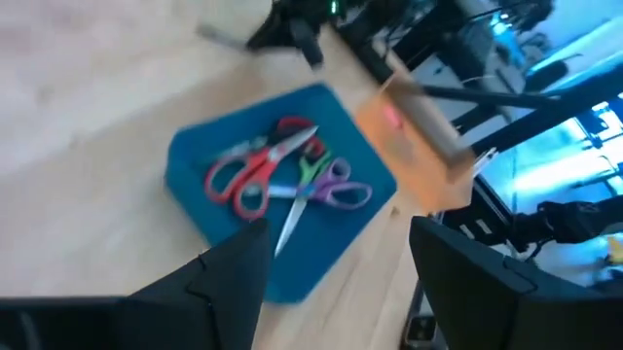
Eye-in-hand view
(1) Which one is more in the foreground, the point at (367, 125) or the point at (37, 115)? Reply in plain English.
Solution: The point at (37, 115) is nearer.
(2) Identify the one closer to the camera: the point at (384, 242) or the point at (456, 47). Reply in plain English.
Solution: The point at (384, 242), by the look of it.
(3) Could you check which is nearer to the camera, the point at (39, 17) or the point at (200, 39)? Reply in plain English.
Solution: The closer one is the point at (39, 17).
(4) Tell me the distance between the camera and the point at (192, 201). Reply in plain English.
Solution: 29.9 centimetres or so.
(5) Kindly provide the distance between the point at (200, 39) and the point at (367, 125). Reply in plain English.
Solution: ~31.3 centimetres
